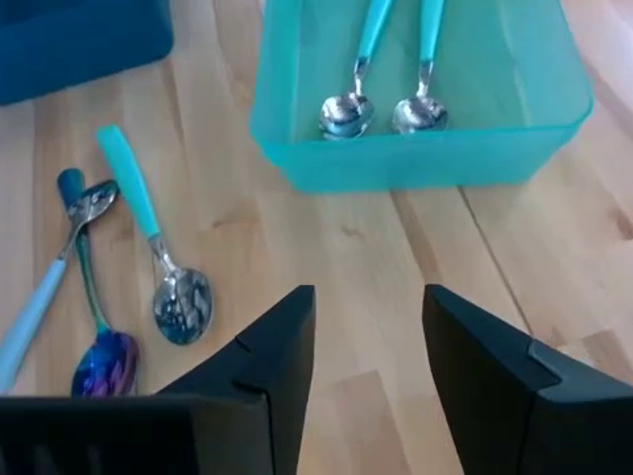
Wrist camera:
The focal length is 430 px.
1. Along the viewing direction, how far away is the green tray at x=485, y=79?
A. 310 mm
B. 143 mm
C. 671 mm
A.
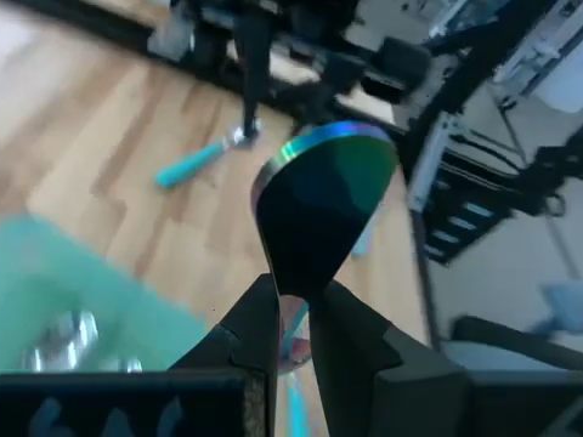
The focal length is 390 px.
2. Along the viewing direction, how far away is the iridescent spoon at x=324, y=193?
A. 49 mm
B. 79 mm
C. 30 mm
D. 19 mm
B.
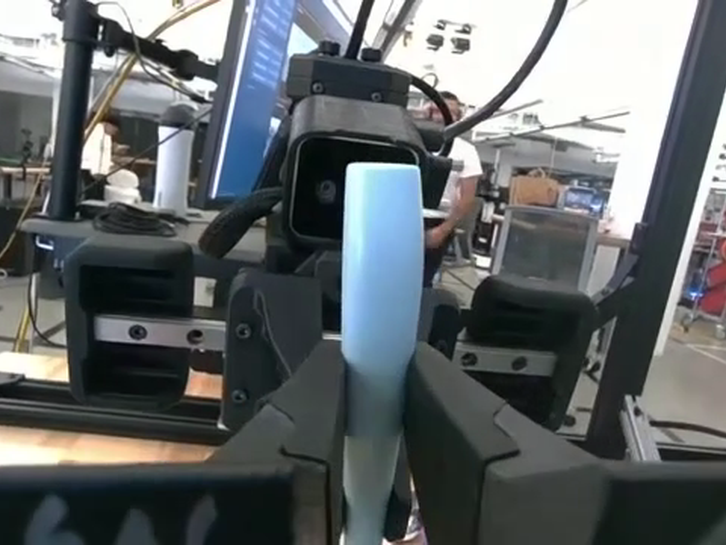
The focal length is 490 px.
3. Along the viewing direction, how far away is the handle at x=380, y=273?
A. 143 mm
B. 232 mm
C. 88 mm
C.
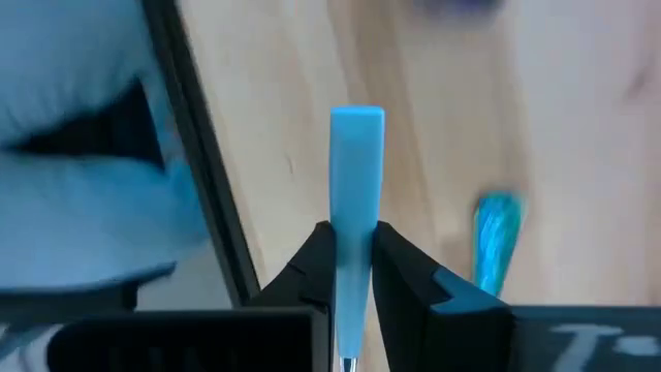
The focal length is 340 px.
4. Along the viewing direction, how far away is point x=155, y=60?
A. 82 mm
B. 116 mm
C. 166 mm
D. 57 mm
C.
